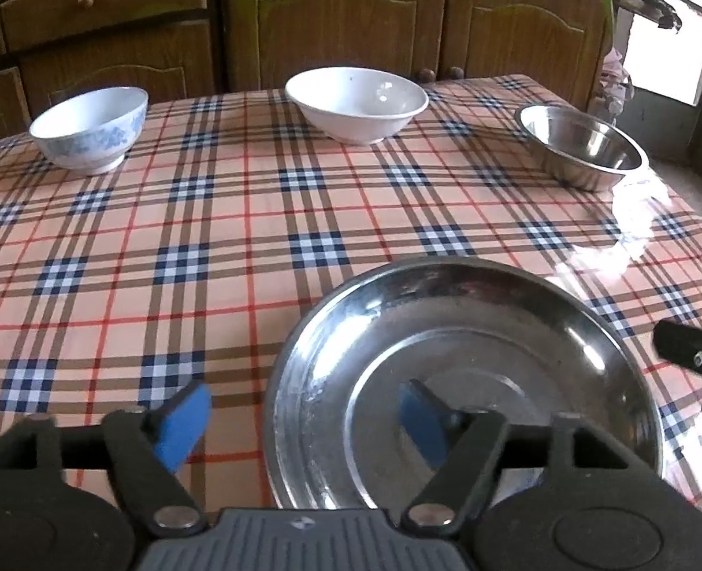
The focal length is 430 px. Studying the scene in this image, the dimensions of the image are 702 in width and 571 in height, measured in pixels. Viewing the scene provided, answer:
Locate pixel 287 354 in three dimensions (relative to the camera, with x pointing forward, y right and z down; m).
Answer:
(0.212, -0.031, 0.034)

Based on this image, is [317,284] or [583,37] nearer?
[317,284]

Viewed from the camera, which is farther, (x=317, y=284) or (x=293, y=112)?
(x=293, y=112)

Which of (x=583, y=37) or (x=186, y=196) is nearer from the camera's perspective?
(x=186, y=196)

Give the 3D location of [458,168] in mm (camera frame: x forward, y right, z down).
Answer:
(423, 112, -119)

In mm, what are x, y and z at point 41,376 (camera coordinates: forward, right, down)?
(215, -192, 58)

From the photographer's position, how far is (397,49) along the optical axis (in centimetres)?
66.8

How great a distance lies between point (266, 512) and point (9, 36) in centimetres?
83.1

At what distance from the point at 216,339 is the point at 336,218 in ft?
0.468

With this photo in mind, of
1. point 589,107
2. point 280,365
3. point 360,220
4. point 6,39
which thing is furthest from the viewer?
point 589,107

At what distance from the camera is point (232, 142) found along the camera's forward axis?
42.8 cm

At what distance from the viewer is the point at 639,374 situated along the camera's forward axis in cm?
20.7

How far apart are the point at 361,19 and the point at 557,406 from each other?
0.654 meters

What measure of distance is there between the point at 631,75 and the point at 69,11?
1.996 m

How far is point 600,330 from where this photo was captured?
9.22 inches

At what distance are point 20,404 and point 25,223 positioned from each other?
0.205 metres

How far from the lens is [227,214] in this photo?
337mm

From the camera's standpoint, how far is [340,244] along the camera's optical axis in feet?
1.046

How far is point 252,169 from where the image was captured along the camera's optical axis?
39.0cm

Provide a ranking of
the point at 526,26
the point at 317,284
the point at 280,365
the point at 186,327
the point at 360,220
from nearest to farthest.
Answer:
the point at 280,365 < the point at 186,327 < the point at 317,284 < the point at 360,220 < the point at 526,26

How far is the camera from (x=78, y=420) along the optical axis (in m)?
0.201

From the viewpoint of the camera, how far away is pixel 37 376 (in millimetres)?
215

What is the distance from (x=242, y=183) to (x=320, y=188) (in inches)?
2.78
